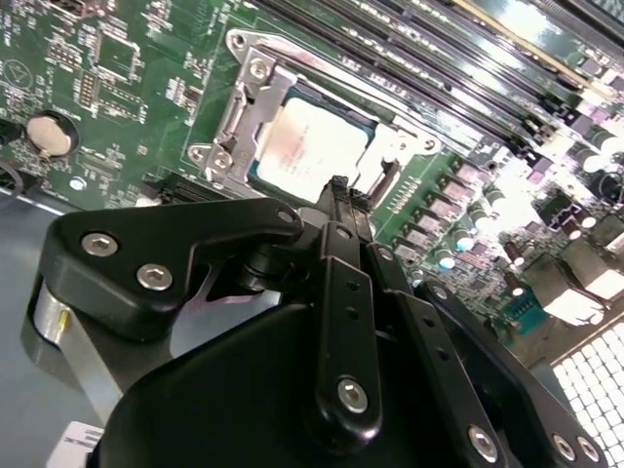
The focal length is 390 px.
Judging from the image, how far is the board at (128,58) from the cpu at (310,146) in centimeters? Answer in JSON.

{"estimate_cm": 8.6}

Is the point at (71,223) in front of the board at (128,58), as seen from the camera? Answer in JSON.

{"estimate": true}

In this photo, does the cpu at (310,146) lie less than 12cm from the point the shot was taken from? Answer in JSON.

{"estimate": false}

I'd like to know the distance between the cover at (235,117) and the point at (201,265). Report lengths in centimeters. Answer in JSON.

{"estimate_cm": 9.6}

Estimate how far from the lens the cover at (235,117) is. Report lengths in centimeters. Answer in JSON.

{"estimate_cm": 16.9}

Can you tell how far the point at (558,21) is from the camera in centimeters? Answer in JSON.

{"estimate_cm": 14.4}

Say how far the point at (71,223) is from the point at (584,356). Report lengths in centimeters. Answer in JSON.

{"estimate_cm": 22.5}

How far do you reckon the point at (47,62) is from the point at (558,21) in centimeters? Answer in JSON.

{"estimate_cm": 21.0}

